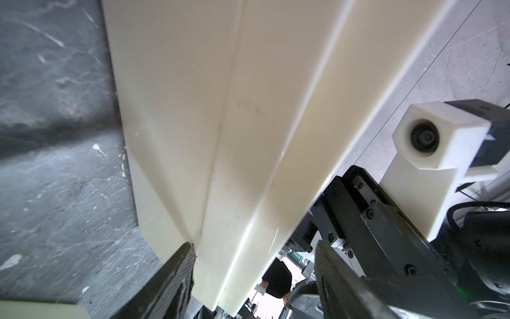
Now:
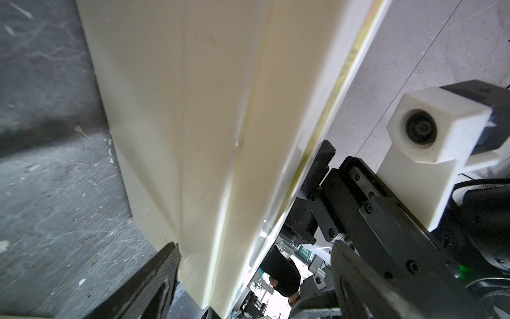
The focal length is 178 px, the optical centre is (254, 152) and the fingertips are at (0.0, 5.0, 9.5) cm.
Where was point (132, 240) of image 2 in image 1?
[135, 248]
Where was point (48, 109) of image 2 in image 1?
[70, 130]
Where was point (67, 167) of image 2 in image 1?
[82, 183]
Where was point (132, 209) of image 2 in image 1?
[139, 218]
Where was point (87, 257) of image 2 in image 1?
[92, 266]
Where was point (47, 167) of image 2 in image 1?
[63, 184]
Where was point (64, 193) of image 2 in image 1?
[76, 207]
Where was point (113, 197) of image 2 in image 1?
[122, 209]
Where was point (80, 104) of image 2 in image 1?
[99, 123]
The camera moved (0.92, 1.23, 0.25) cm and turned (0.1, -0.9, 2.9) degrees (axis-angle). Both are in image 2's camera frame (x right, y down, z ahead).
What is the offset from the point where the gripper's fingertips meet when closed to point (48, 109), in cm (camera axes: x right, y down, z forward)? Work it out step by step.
In image 1: (70, 130)
Lens distortion: small
Without the rotation = (70, 130) rotated by (-0.1, 0.9, -2.9) degrees = (75, 140)
Disparity in y = 140 - 109 = 31 px
Pixels from centre = 140 - 152 = -12 px
Depth = (focal length * move down - pixels from centre * move ahead) / disparity = (178 * 1.23 - (-12) * 0.25) / 31 = (218.94 - (-3)) / 31 = 221.94 / 31 = 7.2 cm
Right of the camera = (x - centre x) * depth / focal length = (48 - 254) * 7.2 / 178 = -8.3 cm
Down from the camera = (y - centre y) * depth / focal length = (109 - 152) * 7.2 / 178 = -1.7 cm
Offset = (right, down, depth) - fingertips = (-8.3, -1.7, 7.2) - (0.0, 5.0, 9.5) = (-8.3, -6.7, -2.3) cm
Between the fingers? no
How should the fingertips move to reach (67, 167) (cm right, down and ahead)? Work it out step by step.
In image 1: (82, 183)
Lens distortion: small
Without the rotation = (82, 183) rotated by (-0.1, 0.9, -2.9) degrees = (89, 191)
Disparity in y = 191 - 167 = 24 px
Pixels from centre = 191 - 152 = 39 px
Depth = (focal length * move down - pixels from centre * move ahead) / disparity = (178 * 1.23 - 39 * 0.25) / 24 = (218.94 - 9.75) / 24 = 209.19 / 24 = 8.7 cm
Right of the camera = (x - centre x) * depth / focal length = (67 - 254) * 8.7 / 178 = -9.1 cm
Down from the camera = (y - centre y) * depth / focal length = (167 - 152) * 8.7 / 178 = 0.7 cm
Offset = (right, down, depth) - fingertips = (-9.1, 0.7, 8.7) - (0.0, 5.0, 9.5) = (-9.1, -4.3, -0.8) cm
Between the fingers? no
